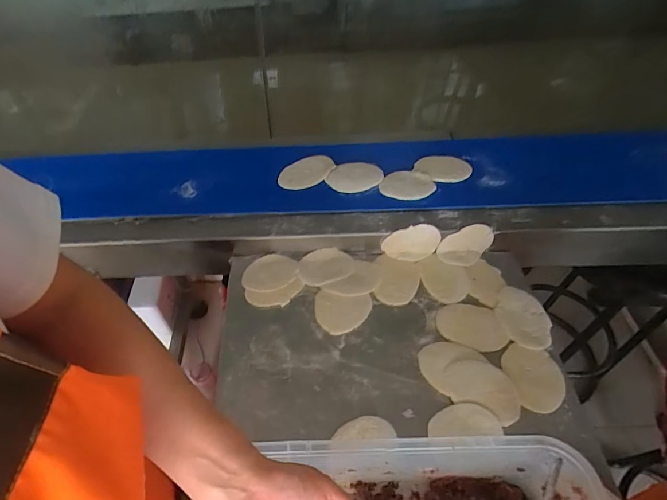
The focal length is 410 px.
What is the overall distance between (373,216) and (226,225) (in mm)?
253

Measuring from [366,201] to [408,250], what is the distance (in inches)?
4.36

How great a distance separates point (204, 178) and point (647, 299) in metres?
0.86

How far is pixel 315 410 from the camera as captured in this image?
0.55 meters

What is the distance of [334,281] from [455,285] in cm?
19.3

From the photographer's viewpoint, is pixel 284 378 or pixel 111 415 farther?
pixel 284 378

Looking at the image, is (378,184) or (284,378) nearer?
(284,378)

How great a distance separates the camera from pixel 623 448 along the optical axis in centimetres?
115.6

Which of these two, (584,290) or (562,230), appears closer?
(562,230)

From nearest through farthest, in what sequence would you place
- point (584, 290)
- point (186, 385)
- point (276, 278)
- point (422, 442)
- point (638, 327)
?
point (186, 385)
point (422, 442)
point (276, 278)
point (638, 327)
point (584, 290)

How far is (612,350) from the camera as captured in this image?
116.0cm

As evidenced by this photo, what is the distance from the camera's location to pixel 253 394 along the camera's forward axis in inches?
21.98

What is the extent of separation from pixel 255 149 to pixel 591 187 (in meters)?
0.59

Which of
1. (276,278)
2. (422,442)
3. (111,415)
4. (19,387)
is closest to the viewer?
(19,387)

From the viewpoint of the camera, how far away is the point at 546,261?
0.75 m

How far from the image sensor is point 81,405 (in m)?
0.21

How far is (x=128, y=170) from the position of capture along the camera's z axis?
733 mm

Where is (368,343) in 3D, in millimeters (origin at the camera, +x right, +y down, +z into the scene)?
(49, 139, 616)

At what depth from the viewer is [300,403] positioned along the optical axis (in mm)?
555

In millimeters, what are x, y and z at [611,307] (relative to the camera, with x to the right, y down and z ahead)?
(576, 121, 923)

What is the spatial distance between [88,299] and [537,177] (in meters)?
0.72

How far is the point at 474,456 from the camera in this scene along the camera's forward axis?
0.44 m

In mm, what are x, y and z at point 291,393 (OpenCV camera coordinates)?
(-61, 199, 564)
